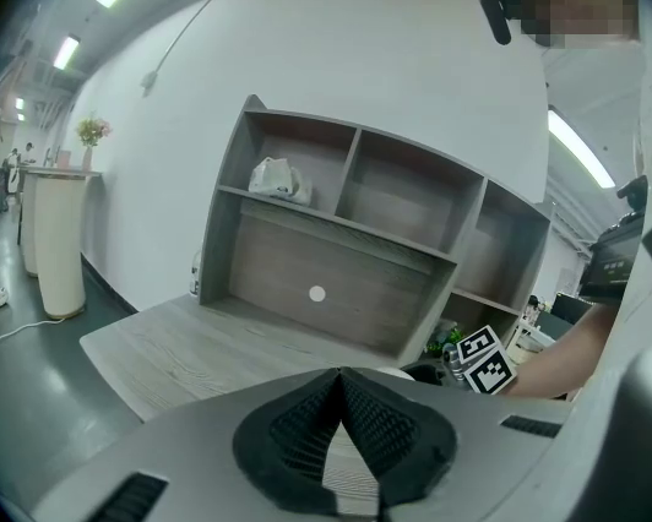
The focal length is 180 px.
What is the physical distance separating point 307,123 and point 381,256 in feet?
1.320

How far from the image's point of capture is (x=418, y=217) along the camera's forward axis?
48.5cm

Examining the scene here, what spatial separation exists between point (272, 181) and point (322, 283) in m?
0.315

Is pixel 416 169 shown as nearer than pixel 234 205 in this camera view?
Yes

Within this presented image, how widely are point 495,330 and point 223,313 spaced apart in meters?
0.823

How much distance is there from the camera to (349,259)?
0.533 m

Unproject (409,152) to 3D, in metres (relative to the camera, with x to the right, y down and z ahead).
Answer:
(0.195, -0.264, 0.383)

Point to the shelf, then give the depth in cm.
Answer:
[354, 242], 51.3 cm

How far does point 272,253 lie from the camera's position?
575 millimetres

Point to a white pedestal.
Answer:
(59, 242)

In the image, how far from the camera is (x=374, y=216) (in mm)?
508

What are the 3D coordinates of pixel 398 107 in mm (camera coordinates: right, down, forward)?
(214, -485, 459)

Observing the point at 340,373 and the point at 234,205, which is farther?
the point at 234,205

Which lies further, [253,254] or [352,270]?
[253,254]

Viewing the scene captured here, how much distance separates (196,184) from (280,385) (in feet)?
2.613

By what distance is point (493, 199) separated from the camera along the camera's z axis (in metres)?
0.385

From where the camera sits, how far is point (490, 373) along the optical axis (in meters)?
0.161

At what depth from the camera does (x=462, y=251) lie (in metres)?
0.353

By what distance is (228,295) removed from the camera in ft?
1.996

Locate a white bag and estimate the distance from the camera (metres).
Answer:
(273, 179), 0.408 metres
